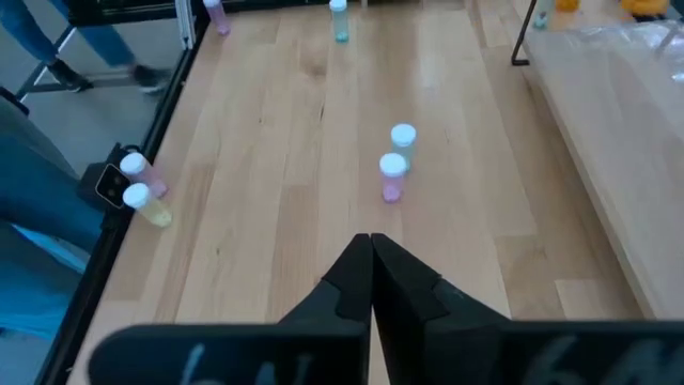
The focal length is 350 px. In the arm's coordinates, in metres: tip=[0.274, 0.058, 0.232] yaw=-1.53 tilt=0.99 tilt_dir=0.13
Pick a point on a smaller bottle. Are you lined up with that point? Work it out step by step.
Smaller bottle: pixel (139, 198)
Going straight down, the gripper lands at: (388, 366)
Offset right in the picture ≈ -0.252 m
Offset up in the picture ≈ 0.154 m
Picture right, in the arm's axes = (cos(yaw), sin(yaw)) = (cos(-1.53), sin(-1.53)) = (0.041, -0.999)
Picture up, in the arm's axes = (-sin(yaw), cos(yaw)) = (0.999, 0.041)
Move = offset right × picture right + offset up × picture up = -0.252 × (0.041, -0.999) + 0.154 × (0.999, 0.041) = (0.144, 0.258) m
New position = tip + move = (0.274, 0.058) + (0.144, 0.258) = (0.418, 0.316) m
Distance to move = √(0.144² + 0.258²) = 0.295 m
Lined up (within 0.02 m)? 0.295 ≥ 0.02, so no
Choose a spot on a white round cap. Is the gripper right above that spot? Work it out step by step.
White round cap: pixel (392, 162)
Going straight down, the gripper lands at: (388, 366)
Offset right in the picture ≈ 0.018 m
Offset up in the picture ≈ 0.179 m
Picture right, in the arm's axes = (cos(yaw), sin(yaw)) = (cos(-1.53), sin(-1.53)) = (0.041, -0.999)
Picture up, in the arm's axes = (-sin(yaw), cos(yaw)) = (0.999, 0.041)
Move = offset right × picture right + offset up × picture up = 0.018 × (0.041, -0.999) + 0.179 × (0.999, 0.041) = (0.180, -0.011) m
New position = tip + move = (0.274, 0.058) + (0.180, -0.011) = (0.454, 0.047) m
Distance to move = √(0.180² + (-0.011)²) = 0.180 m
Lined up (within 0.02 m)? 0.180 ≥ 0.02, so no
